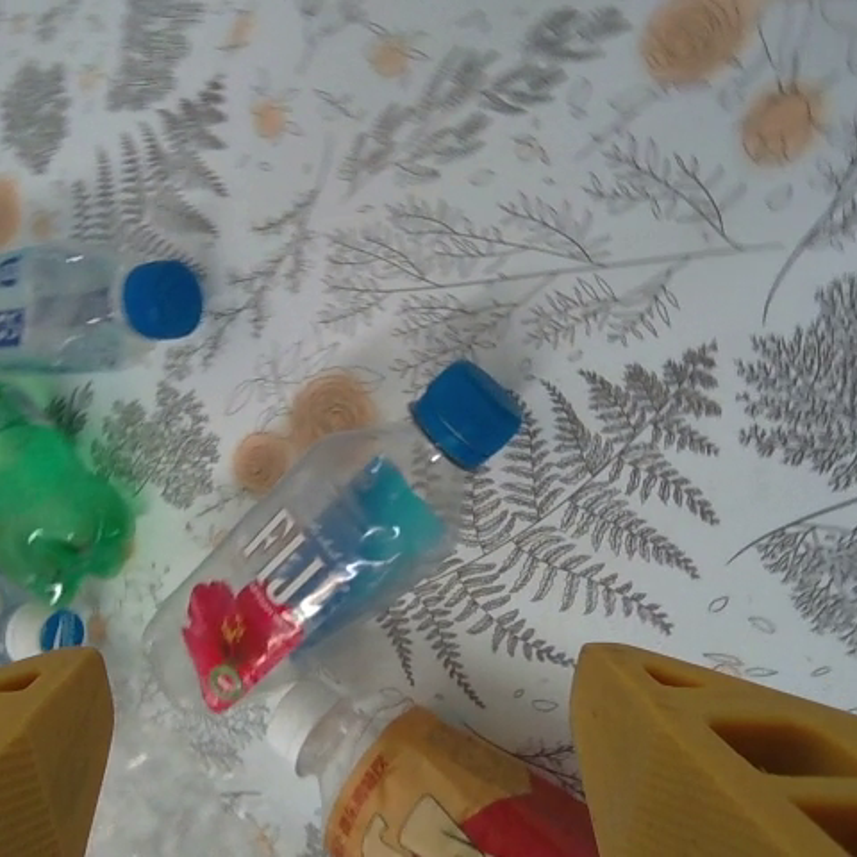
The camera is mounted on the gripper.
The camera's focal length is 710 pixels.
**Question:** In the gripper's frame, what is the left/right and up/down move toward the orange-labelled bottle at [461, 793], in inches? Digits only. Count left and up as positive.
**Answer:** -1.4, -4.7

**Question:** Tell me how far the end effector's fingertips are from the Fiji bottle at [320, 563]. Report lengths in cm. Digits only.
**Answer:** 12.4

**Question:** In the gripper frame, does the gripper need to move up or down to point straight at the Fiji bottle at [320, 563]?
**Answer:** down

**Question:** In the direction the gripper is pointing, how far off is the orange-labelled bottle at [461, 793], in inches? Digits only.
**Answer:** 2.8

